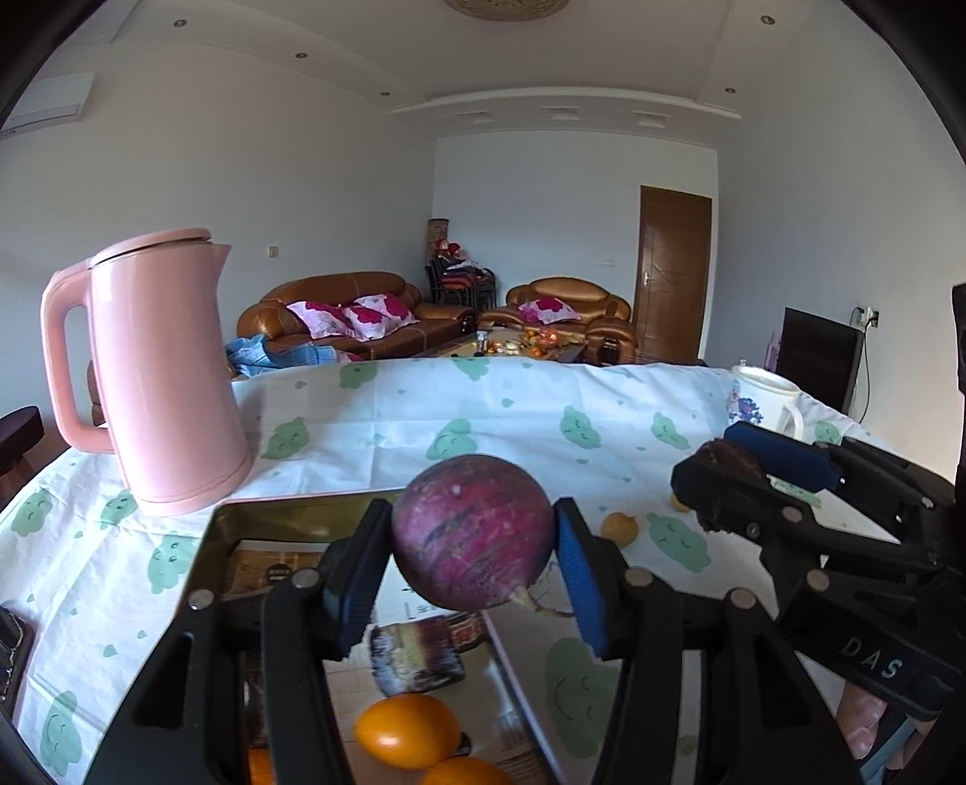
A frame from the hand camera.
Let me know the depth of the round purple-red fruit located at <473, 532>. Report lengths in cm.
Around 9.2 cm.

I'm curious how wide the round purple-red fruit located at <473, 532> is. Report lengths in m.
Around 0.048 m.

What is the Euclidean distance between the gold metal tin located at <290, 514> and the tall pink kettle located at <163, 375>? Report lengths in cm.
Around 15.3 cm.

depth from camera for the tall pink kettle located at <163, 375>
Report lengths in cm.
Around 21.0 cm.

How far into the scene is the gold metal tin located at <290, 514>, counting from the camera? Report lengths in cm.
Around 21.4 cm.

